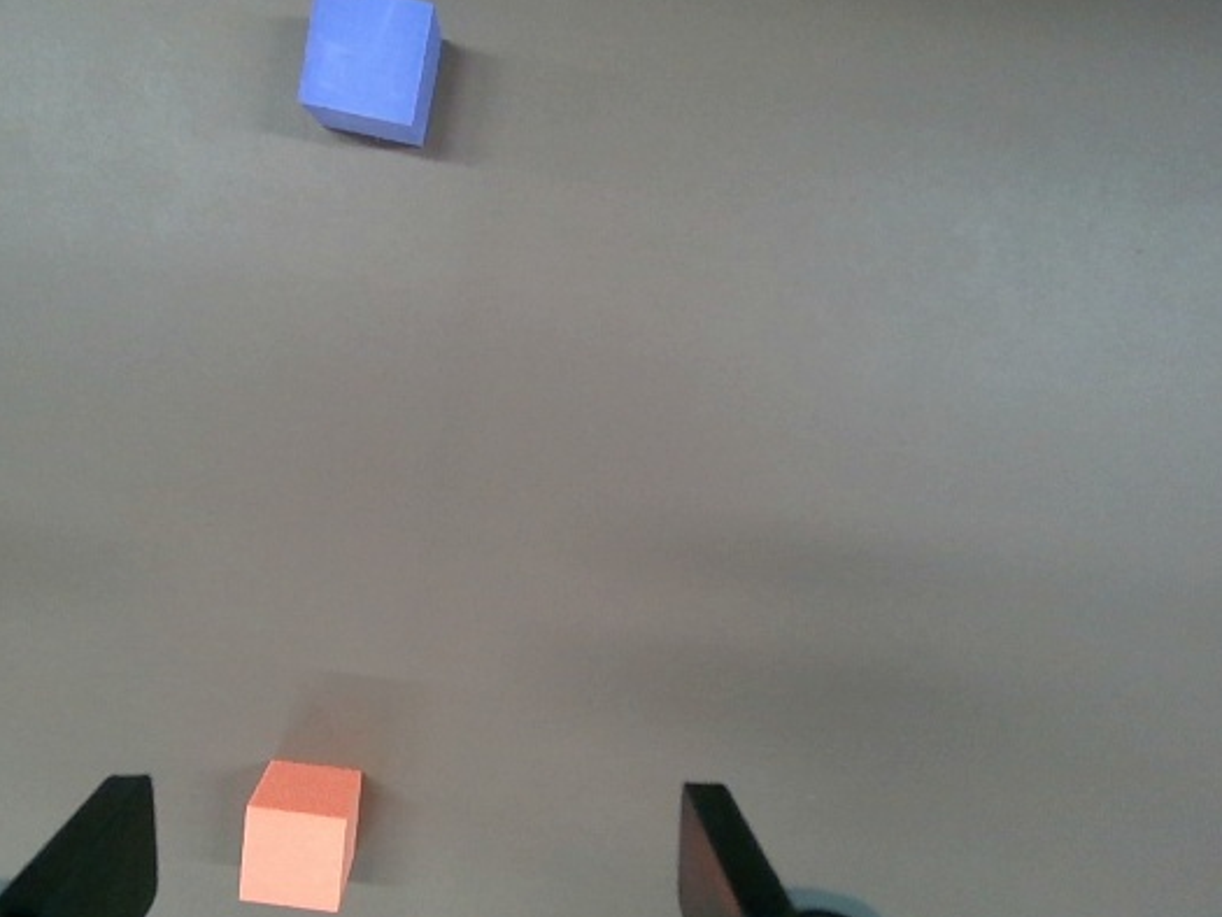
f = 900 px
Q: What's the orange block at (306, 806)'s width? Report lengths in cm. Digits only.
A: 6.4
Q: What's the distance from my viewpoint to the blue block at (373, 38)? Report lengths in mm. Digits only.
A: 447
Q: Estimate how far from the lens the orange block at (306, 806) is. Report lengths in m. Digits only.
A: 0.536
